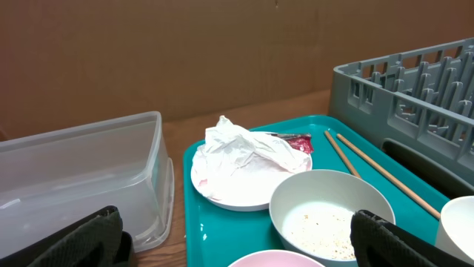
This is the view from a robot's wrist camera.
Q1. Which way should the gripper drift, right or left, to steer clear of the bowl at column 325, row 215? Format: JSON
A1. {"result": "left"}

Q2. If this photo were rotated 180 degrees, would the tub at column 81, row 178 end up right of centre? Format: JSON
A2. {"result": "yes"}

Q3. Which side of the frame should the arm head for if it wants to touch the bowl at column 325, row 215: left or right? Format: JSON
A3. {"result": "right"}

